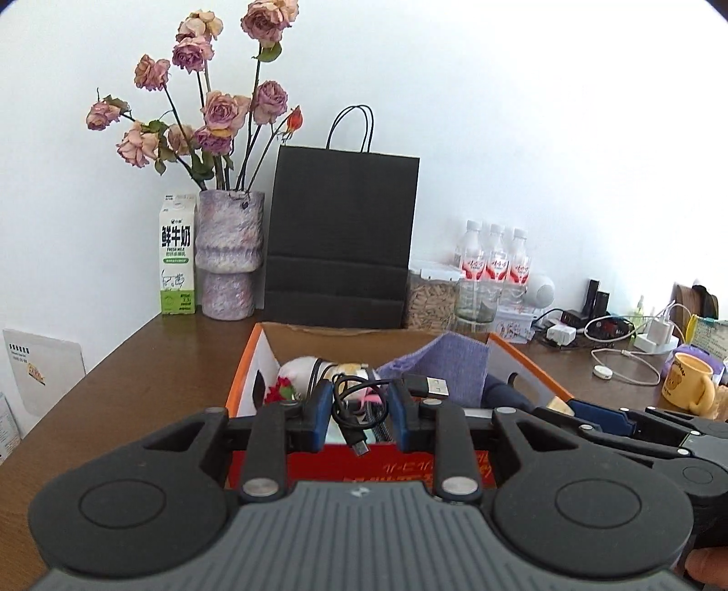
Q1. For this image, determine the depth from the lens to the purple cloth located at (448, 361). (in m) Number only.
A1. 0.373

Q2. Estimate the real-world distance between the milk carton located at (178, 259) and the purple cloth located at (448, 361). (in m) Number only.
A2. 0.521

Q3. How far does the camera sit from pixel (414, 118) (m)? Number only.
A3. 0.644

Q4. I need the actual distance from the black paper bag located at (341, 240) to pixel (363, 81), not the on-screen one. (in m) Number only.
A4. 0.363

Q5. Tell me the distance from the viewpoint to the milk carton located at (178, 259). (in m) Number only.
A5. 0.585

